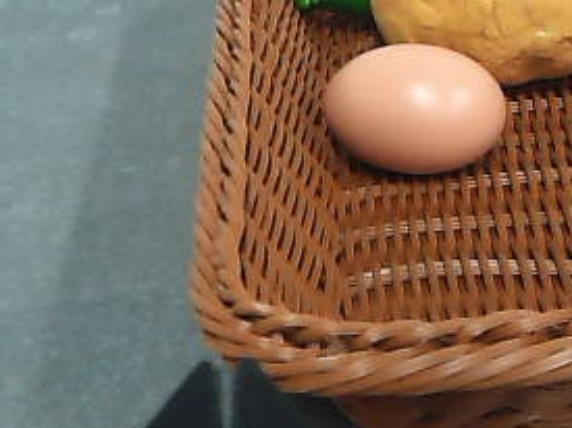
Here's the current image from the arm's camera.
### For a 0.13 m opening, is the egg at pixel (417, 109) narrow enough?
yep

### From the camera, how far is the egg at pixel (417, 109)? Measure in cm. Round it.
30 cm

